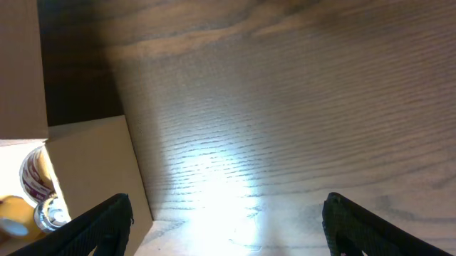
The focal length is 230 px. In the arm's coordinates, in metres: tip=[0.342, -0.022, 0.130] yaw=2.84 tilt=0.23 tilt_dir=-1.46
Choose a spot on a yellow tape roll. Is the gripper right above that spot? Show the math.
Yellow tape roll: pixel (18, 226)
Where the gripper would land: (239, 130)
Error right in the picture ≈ -0.245 m
Error up in the picture ≈ -0.112 m
Picture right, in the arm's axes = (cos(yaw), sin(yaw)) = (cos(2.84), sin(2.84)) = (-0.955, 0.297)
Picture up, in the arm's axes = (-sin(yaw), cos(yaw)) = (-0.297, -0.955)
Move = error right × picture right + error up × picture up = -0.245 × (-0.955, 0.297) + (-0.112) × (-0.297, -0.955) = (0.267, 0.034) m
Target = tip + move = (0.342, -0.022) + (0.267, 0.034) = (0.609, 0.012) m
Distance to move = √(0.267² + 0.034²) = 0.269 m
Lined up (within 0.02 m)? 0.269 ≥ 0.02, so no
